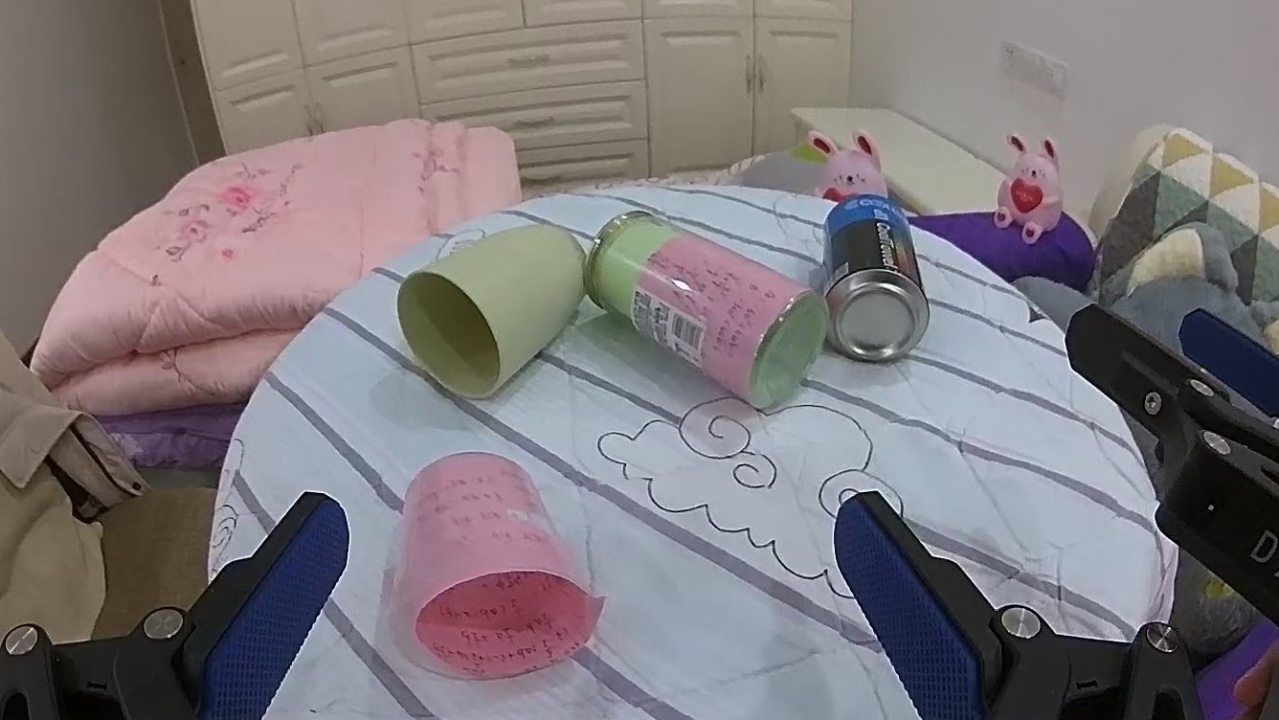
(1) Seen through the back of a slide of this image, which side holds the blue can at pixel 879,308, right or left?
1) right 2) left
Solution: 2
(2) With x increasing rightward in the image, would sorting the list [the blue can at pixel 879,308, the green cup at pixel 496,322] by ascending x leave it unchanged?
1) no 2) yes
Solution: 1
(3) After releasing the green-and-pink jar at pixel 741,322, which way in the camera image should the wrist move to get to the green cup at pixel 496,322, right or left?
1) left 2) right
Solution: 1
